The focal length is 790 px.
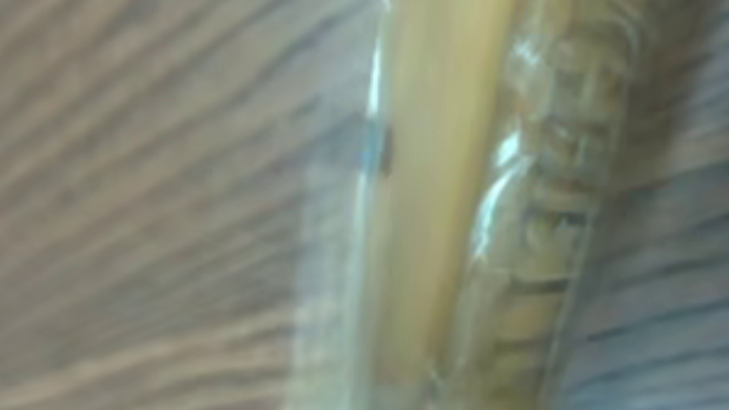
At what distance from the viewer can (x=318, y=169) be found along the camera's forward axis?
17.7cm

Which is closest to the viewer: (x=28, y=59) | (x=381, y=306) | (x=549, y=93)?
(x=549, y=93)

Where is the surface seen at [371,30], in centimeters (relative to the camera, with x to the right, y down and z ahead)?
(0.1, -3.6, 16.3)

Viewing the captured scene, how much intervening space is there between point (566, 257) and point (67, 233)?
13.0 cm

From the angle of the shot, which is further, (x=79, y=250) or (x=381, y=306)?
(x=79, y=250)

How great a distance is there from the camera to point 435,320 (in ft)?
0.55

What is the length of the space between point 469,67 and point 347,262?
55mm

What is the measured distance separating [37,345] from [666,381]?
0.17 m

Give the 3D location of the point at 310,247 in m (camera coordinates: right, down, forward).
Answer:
(-0.013, 0.010, 0.184)

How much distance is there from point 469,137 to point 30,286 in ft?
0.45

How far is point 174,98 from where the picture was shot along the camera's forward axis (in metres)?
0.18

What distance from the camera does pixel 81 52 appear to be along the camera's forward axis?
0.19 m

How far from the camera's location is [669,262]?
0.15 meters

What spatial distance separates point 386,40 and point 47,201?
10.6 cm

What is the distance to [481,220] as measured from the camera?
0.16 meters

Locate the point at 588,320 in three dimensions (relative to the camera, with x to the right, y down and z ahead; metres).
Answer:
(0.046, 0.024, 0.164)

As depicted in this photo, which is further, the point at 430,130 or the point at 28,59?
the point at 28,59

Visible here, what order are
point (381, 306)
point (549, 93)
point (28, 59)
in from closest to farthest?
1. point (549, 93)
2. point (381, 306)
3. point (28, 59)

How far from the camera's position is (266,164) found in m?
0.18

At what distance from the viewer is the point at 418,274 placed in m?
0.17

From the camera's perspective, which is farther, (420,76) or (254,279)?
(254,279)

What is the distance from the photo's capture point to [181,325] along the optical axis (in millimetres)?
205

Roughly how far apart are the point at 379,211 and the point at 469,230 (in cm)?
2.2
